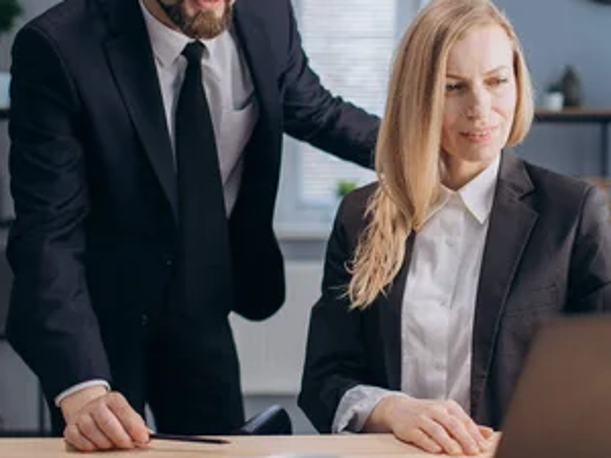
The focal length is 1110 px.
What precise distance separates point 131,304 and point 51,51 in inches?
16.2

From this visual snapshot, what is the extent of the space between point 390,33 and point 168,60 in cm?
265

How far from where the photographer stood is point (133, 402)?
1.82 m

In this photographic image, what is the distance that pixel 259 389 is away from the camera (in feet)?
13.9

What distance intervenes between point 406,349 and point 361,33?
2.94m

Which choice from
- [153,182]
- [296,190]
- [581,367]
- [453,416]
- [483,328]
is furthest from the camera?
[296,190]

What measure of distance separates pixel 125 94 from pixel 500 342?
697mm

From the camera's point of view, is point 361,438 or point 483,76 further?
point 483,76

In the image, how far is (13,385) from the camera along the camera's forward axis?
4.34 m

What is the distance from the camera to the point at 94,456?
123 centimetres

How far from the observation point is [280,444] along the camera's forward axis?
4.18 feet

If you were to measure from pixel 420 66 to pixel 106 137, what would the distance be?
0.51 meters

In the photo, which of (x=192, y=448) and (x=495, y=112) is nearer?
(x=192, y=448)

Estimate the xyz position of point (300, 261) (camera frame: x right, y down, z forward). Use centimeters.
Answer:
(-2, 12, 429)

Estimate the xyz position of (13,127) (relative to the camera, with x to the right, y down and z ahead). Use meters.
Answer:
(-0.45, -0.16, 1.75)

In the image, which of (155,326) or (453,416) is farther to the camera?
(155,326)

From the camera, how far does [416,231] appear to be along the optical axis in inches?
62.7

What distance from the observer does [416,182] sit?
1.55 m

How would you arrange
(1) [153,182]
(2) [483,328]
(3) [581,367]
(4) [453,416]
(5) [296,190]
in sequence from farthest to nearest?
1. (5) [296,190]
2. (1) [153,182]
3. (2) [483,328]
4. (4) [453,416]
5. (3) [581,367]

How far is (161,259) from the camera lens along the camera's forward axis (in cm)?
179

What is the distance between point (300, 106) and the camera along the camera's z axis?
2.00 meters

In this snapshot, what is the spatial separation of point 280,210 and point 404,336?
286cm

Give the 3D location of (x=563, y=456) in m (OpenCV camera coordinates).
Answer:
(0.20, 0.17, 0.83)
